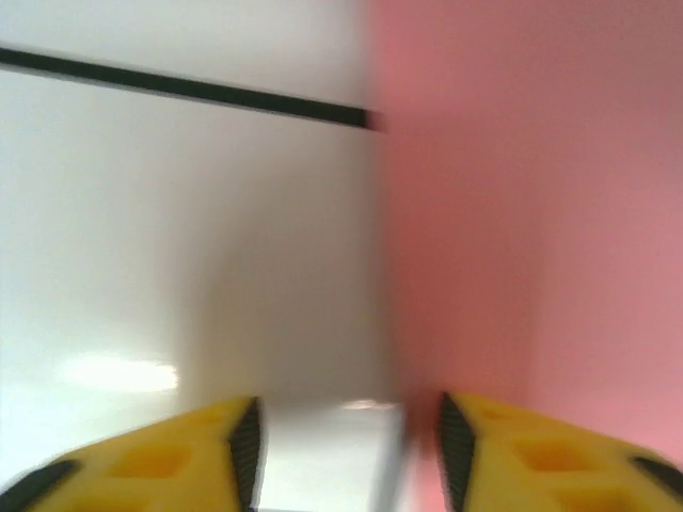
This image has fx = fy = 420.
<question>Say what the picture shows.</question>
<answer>The picture shows a gripper with yellow and black fingers close to a smooth pinkish-red object and a glossy white surface.</answer>
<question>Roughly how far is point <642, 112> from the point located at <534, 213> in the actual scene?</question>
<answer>About 3.2 cm.</answer>
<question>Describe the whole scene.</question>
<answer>A blurry close-up shows a shiny white surface crossed by a thin dark line on the left, with a plain pinkish-red surface filling the right side. Two yellow and black gripper fingers reach in from the bottom edge. Bright reflections of light show on the white surface.</answer>
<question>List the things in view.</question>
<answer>A pinkish-red object, a glossy white surface with a dark line, and two yellow and black gripper fingers.</answer>
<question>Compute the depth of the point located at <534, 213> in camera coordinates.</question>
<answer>About 9.4 cm.</answer>
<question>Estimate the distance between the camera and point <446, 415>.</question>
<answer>About 9.1 cm.</answer>
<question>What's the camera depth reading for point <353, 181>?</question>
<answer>About 9.2 cm.</answer>
